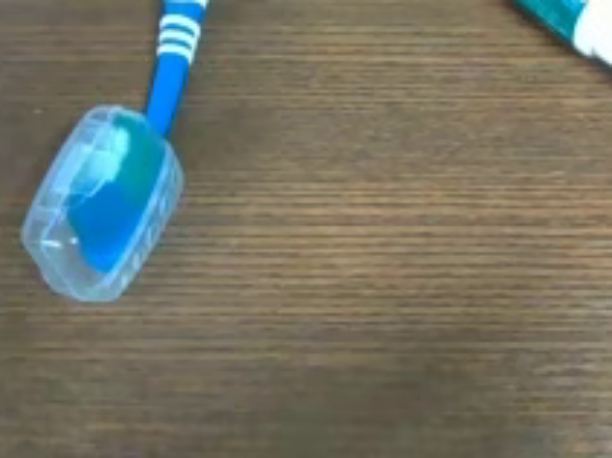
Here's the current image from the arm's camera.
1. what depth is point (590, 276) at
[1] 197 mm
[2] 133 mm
1
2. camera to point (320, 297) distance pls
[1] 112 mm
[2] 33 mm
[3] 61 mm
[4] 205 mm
4
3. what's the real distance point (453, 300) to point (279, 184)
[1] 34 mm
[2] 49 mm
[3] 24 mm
2
